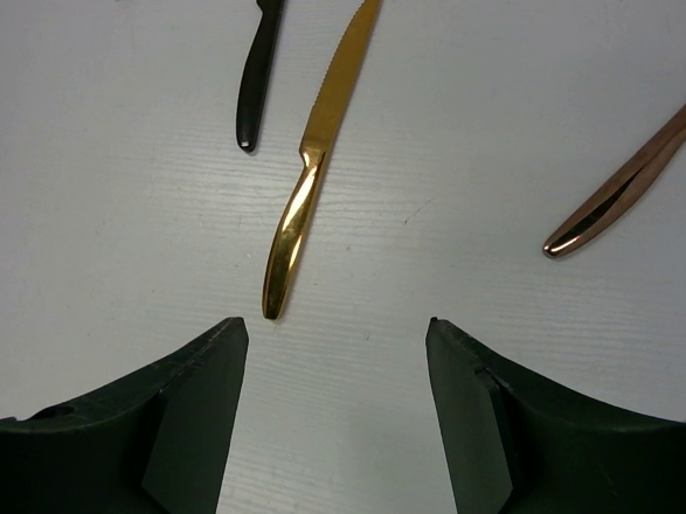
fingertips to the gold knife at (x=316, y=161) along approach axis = 144 mm.
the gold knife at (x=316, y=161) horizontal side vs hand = Left.
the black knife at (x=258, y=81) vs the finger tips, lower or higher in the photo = Higher.
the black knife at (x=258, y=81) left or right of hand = Left.
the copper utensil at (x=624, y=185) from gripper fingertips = 183 mm.
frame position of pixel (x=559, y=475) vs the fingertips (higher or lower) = Lower.
